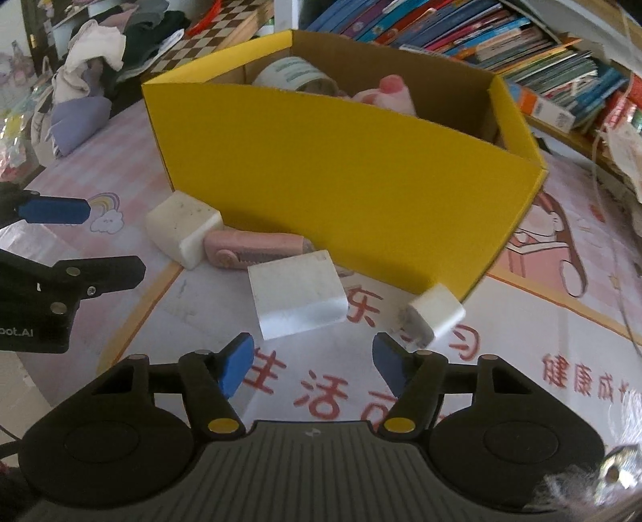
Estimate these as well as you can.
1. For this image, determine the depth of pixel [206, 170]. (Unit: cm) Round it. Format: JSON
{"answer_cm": 19}
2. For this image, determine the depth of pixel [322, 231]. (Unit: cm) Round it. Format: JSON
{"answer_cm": 19}
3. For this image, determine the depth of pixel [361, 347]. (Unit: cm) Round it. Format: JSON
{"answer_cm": 17}
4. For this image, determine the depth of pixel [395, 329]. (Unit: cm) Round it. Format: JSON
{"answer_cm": 18}
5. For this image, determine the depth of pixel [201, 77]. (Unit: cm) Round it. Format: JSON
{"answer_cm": 19}
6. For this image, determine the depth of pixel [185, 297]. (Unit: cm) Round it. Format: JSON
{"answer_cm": 19}
